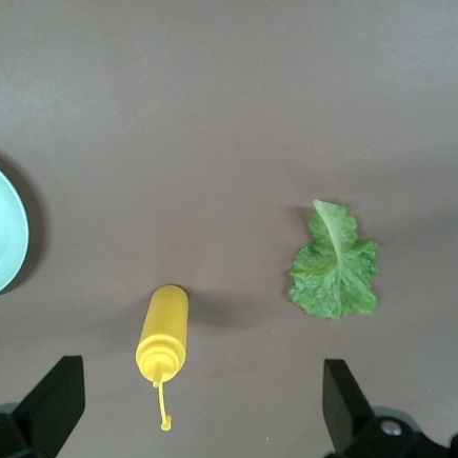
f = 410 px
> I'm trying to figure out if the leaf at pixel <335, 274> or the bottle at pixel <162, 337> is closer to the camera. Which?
bottle
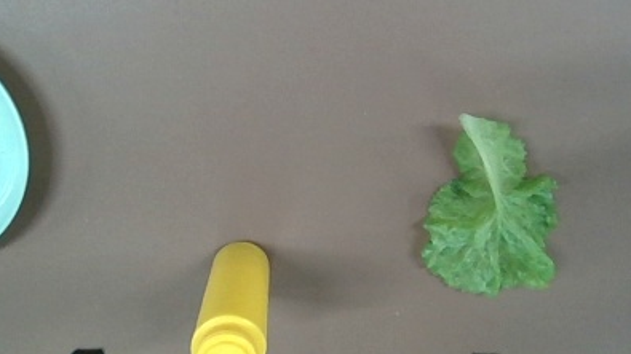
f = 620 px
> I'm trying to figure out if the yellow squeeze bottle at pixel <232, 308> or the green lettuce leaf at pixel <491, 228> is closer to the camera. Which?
yellow squeeze bottle
